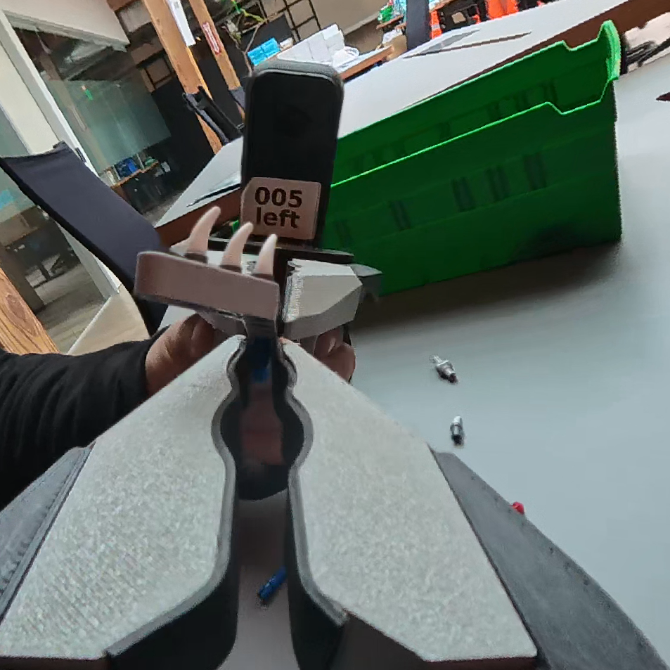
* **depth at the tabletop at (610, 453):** 25.3 cm.
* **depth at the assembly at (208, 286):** 11.4 cm.
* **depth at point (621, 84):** 76.3 cm.
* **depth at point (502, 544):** 8.0 cm.
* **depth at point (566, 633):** 6.8 cm.
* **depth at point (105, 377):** 35.1 cm.
